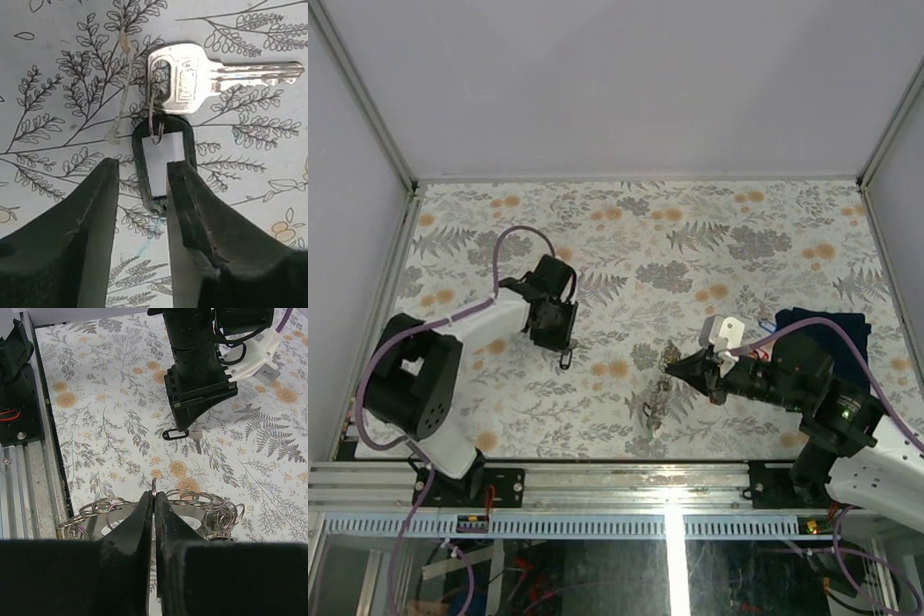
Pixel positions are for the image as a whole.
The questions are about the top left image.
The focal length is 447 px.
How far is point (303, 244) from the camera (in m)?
0.196
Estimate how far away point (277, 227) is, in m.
0.189
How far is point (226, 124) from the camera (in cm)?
15.8
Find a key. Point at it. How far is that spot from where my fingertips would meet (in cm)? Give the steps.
Where the fingertips would meet: at (139, 169), depth ~ 14.9 cm
Key: at (222, 73), depth ~ 14.5 cm
Ahead = object depth - fingertip depth = 14.5 - 14.9 = -0.4 cm
Right of the fingertips ~ 2.7 cm
Down from the fingertips ~ -3.1 cm
Total distance = sqrt(ahead**2 + right**2 + down**2) = sqrt((-0.4)**2 + 2.7**2 + (-3.1)**2) = 4.1 cm
